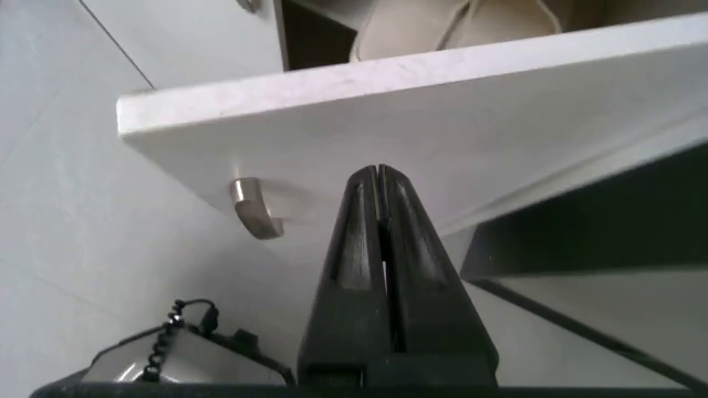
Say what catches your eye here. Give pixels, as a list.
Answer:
- door handle (257, 210)

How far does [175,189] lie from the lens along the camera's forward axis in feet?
3.253
